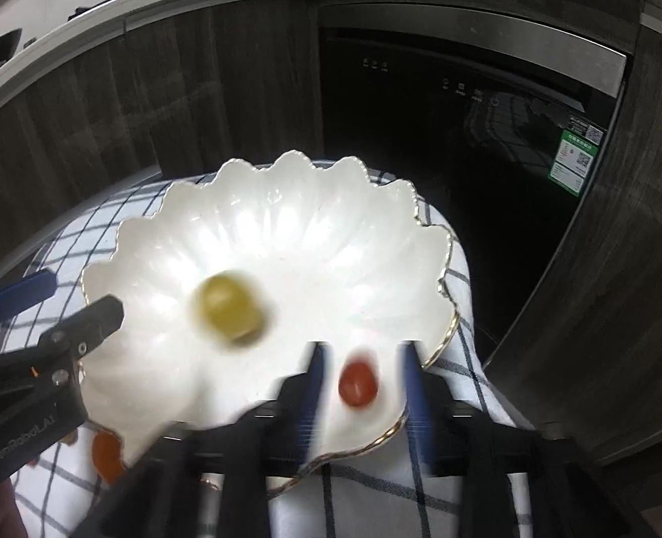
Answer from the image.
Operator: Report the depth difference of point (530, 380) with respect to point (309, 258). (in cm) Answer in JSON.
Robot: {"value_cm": 16.4}
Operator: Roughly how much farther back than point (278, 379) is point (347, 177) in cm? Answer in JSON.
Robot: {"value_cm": 6.6}
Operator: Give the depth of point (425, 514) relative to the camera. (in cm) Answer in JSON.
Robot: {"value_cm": 12.9}
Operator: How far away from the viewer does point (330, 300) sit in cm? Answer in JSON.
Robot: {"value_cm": 24.4}
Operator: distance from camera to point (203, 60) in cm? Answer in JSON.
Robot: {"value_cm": 49.5}
